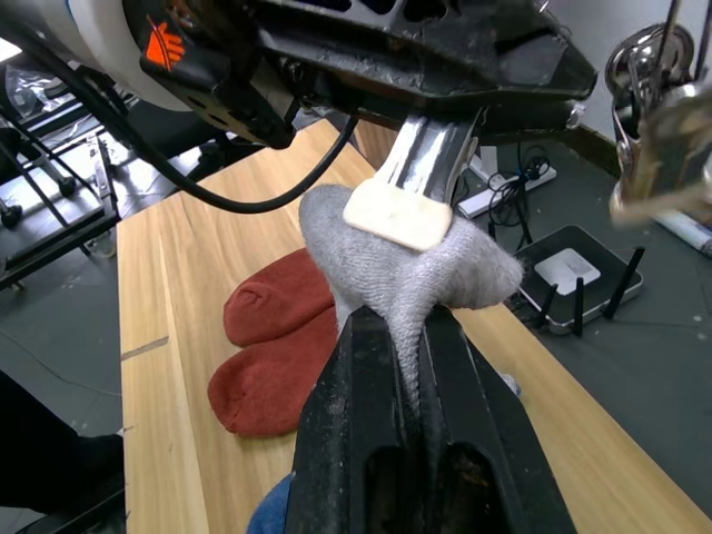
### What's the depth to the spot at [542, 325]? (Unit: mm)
979 millimetres

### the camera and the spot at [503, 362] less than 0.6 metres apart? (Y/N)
Y

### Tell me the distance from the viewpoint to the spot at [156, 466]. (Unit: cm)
30.1 centimetres

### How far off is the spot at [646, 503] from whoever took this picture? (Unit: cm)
23.6 centimetres

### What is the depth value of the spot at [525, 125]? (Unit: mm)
99 millimetres

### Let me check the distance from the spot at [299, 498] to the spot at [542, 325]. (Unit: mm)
1026 millimetres

